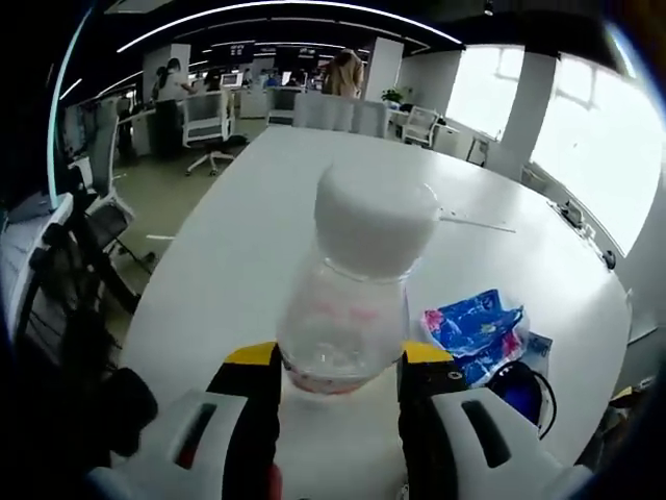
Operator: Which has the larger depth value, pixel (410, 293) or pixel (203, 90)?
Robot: pixel (203, 90)
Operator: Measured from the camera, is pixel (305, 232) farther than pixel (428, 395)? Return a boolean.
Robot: true
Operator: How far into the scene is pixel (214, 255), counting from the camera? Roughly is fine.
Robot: ~0.24 meters
